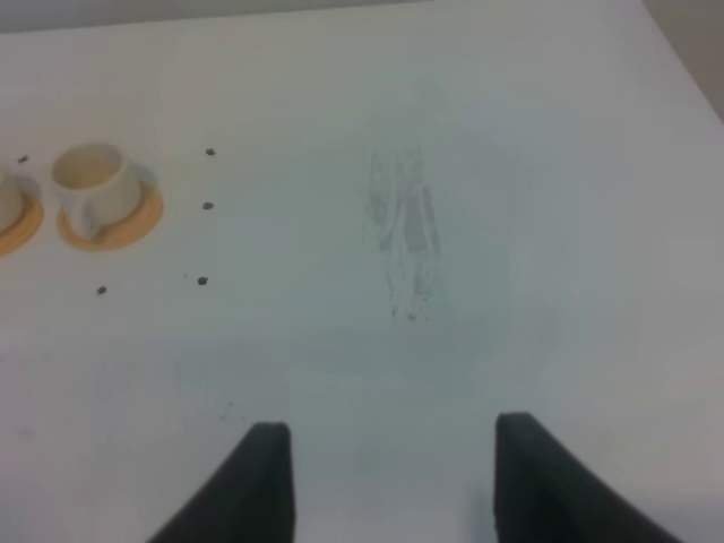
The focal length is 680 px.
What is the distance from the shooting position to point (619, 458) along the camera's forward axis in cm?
36.5

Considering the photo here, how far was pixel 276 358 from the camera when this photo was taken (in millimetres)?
416

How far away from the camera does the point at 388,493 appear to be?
1.176ft

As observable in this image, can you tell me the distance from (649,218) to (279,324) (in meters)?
0.27

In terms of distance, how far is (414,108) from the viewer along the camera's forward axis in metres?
0.57

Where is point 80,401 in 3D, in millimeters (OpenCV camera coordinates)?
(-163, 73, 403)

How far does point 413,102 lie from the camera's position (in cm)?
57.5

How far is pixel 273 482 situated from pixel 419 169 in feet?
1.45

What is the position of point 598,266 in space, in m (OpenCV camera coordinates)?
(0.157, -0.006, 0.451)

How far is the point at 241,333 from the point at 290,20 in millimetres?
372

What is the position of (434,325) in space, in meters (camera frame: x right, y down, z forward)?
(0.047, 0.031, 0.426)

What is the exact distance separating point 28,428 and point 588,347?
0.33 m

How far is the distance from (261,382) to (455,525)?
0.449 feet

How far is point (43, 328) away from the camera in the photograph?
438 millimetres

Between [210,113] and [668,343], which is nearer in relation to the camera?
[668,343]

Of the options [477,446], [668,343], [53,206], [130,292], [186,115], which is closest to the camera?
[477,446]

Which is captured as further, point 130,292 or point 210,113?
point 210,113

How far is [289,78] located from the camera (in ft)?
1.99

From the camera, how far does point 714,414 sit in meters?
0.38

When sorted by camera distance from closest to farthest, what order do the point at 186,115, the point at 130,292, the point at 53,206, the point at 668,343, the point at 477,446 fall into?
the point at 477,446 < the point at 668,343 < the point at 130,292 < the point at 53,206 < the point at 186,115

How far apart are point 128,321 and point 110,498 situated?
117 millimetres

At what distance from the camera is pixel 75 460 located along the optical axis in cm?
37.8

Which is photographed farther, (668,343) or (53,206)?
(53,206)
